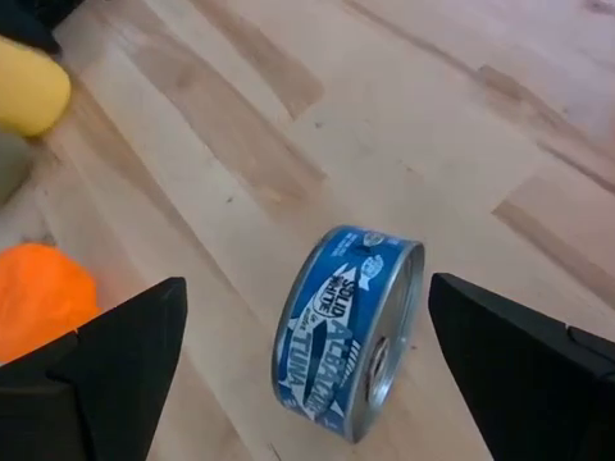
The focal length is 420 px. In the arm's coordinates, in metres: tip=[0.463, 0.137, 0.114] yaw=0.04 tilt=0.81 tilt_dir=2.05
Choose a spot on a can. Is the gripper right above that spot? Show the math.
Can: pixel (345, 325)
Going straight down, the gripper lands at: (352, 314)
Error right in the picture ≈ -0.003 m
Error up in the picture ≈ -0.004 m
Picture right, in the arm's axes = (cos(yaw), sin(yaw)) = (cos(0.04), sin(0.04)) = (0.999, 0.040)
Picture up, in the arm's axes = (-sin(yaw), cos(yaw)) = (-0.040, 0.999)
Move = error right × picture right + error up × picture up = -0.003 × (0.999, 0.040) + (-0.004) × (-0.040, 0.999) = (-0.003, -0.004) m
Target = tip + move = (0.463, 0.137) + (-0.003, -0.004) = (0.460, 0.133) m
Distance to move = √((-0.003)² + (-0.004)²) = 0.005 m
Lined up (within 0.02 m)? 0.005 < 0.02, so yes
